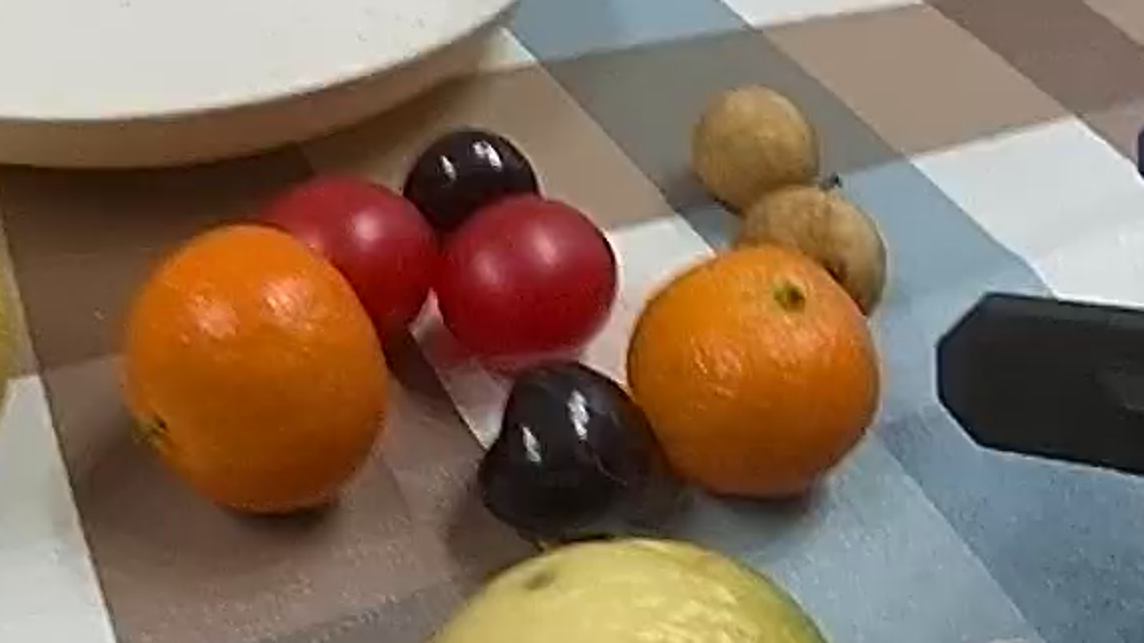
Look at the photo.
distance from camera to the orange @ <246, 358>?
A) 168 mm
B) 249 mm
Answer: A
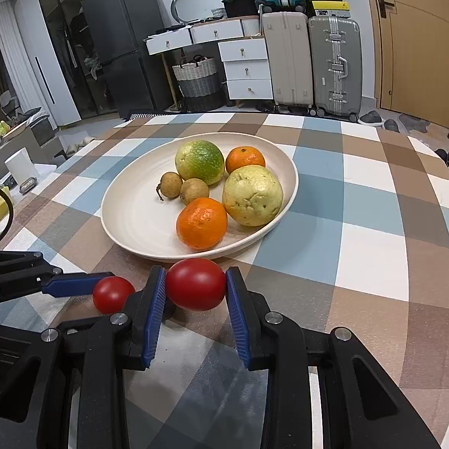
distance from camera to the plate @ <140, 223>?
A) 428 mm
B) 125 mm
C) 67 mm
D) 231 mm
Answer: D
